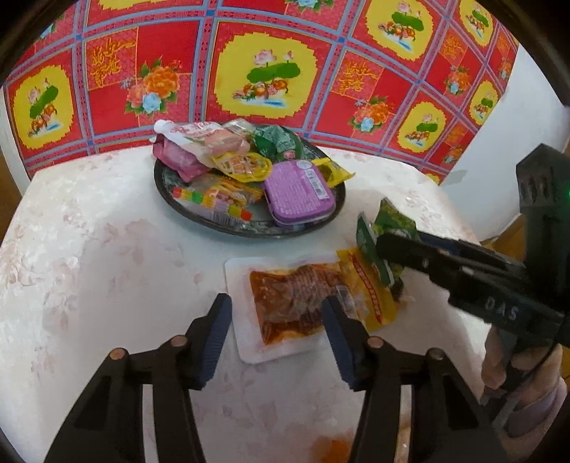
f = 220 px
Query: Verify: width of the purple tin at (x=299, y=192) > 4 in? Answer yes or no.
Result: no
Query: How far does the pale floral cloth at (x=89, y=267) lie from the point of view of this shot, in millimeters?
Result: around 112 mm
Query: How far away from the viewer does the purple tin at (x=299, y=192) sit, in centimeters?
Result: around 15.4 cm
